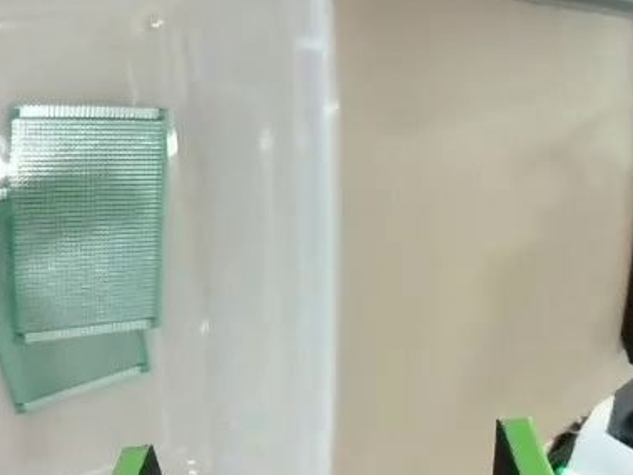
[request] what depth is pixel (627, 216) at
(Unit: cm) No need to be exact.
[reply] Somewhere near 65 cm.
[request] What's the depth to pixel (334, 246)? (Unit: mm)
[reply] The depth is 261 mm.
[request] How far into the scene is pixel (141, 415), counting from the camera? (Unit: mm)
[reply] It's 339 mm away.
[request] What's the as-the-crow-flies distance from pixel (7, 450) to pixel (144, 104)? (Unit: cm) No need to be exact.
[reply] About 20 cm apart.
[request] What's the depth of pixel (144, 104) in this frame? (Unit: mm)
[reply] About 301 mm.
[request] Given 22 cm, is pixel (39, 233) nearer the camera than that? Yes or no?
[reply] no
